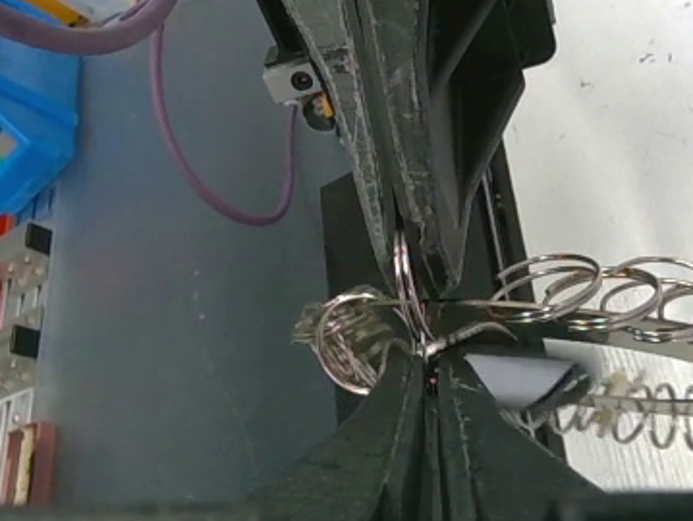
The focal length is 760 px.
> Estimate the real-world distance between the point at (238, 97) and the point at (282, 452).
355 millimeters.
> Report the depth value at the point at (168, 267).
716 millimeters.
> Please give distance of the point at (24, 259) from the point at (485, 97).
778 millimeters.
> Which would the camera see as farther away: the point at (238, 97) or the point at (282, 452)?
The point at (238, 97).
> What's the 3D distance the point at (653, 56) to the point at (168, 267)?
454 millimeters.
> Need to know the nearer one: the point at (485, 97) or the point at (344, 53).
The point at (344, 53).
> the point at (653, 56) vs the point at (24, 259), which is further away
The point at (24, 259).
